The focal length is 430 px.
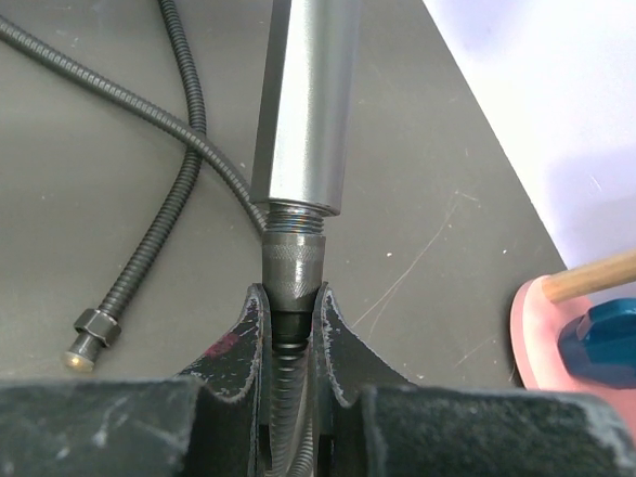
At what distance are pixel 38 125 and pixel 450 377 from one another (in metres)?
0.384

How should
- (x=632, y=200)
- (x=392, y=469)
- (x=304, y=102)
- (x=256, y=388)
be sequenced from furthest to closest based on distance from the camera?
(x=632, y=200)
(x=304, y=102)
(x=256, y=388)
(x=392, y=469)

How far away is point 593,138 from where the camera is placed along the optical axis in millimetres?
545

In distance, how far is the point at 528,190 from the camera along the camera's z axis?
23.44 inches

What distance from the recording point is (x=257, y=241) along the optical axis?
33.5 centimetres

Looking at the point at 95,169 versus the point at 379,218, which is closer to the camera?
the point at 95,169

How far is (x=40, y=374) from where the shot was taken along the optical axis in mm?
229

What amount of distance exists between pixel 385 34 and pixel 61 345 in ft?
1.693

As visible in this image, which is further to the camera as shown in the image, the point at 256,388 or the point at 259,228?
the point at 259,228

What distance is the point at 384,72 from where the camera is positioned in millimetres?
521

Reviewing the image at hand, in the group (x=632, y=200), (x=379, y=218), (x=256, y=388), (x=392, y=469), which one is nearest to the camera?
(x=392, y=469)

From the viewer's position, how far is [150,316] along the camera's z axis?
0.271 meters

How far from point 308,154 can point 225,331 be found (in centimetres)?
19.3

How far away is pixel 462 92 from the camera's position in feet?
1.985

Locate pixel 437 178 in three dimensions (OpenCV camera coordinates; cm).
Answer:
(13.8, -7.0, 49.4)

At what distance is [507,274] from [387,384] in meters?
0.467

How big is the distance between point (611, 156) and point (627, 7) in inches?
6.67

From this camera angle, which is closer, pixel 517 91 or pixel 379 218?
pixel 379 218

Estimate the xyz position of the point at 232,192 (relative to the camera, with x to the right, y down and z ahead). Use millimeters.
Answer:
(-69, -37, 340)

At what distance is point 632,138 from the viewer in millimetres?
515

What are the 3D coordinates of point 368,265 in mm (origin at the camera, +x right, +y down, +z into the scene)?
(46, 24, 387)

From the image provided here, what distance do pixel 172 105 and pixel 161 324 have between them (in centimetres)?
17.9

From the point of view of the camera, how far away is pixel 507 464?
0.031m
